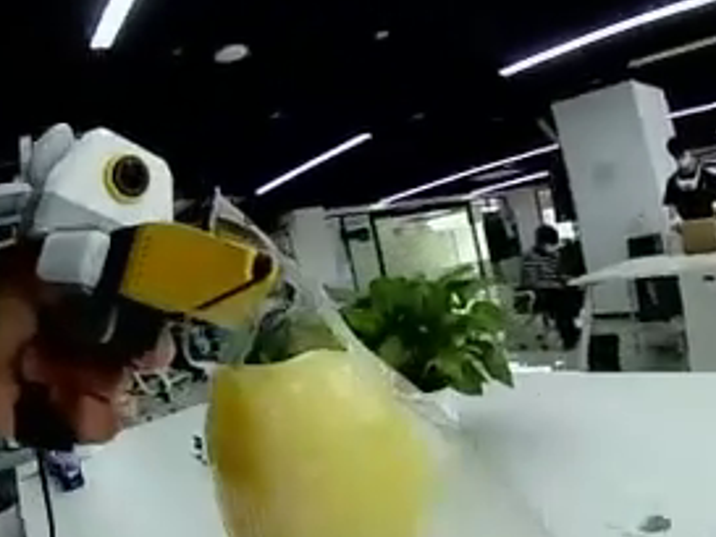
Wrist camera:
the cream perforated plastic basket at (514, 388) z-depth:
cream perforated plastic basket not found
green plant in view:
true
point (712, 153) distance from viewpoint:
577.2 cm
